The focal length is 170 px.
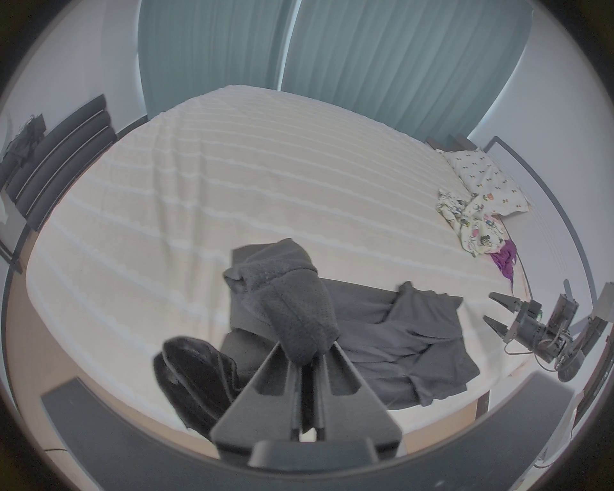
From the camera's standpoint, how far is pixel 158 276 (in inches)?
7.10

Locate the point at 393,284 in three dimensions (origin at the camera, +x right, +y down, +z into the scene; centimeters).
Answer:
(15.8, 7.2, 27.3)

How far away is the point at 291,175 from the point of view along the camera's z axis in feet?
1.172

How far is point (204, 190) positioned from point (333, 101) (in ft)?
4.639

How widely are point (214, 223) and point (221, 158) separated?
0.652ft

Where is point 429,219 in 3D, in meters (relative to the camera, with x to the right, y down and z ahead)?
(0.365, -0.076, 0.417)

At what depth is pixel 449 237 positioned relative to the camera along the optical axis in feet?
1.336

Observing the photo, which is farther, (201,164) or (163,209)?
(201,164)

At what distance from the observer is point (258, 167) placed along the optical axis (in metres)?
0.346

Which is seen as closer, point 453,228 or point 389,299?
point 389,299

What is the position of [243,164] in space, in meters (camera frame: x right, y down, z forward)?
(-0.142, -0.184, 0.342)

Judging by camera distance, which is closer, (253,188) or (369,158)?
(253,188)

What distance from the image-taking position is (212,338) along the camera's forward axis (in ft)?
0.548

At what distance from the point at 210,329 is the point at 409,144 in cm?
122.0

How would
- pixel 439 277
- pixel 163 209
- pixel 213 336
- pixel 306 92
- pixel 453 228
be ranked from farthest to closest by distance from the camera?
pixel 306 92 > pixel 453 228 > pixel 439 277 > pixel 163 209 > pixel 213 336

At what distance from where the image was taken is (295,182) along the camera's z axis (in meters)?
0.348

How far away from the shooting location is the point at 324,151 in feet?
1.489

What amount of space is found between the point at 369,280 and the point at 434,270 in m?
0.193

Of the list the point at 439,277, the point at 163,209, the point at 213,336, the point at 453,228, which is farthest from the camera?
the point at 453,228

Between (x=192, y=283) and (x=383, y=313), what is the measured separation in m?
0.273

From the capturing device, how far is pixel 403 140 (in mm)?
830

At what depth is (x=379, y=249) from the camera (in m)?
0.307

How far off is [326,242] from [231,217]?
0.168m
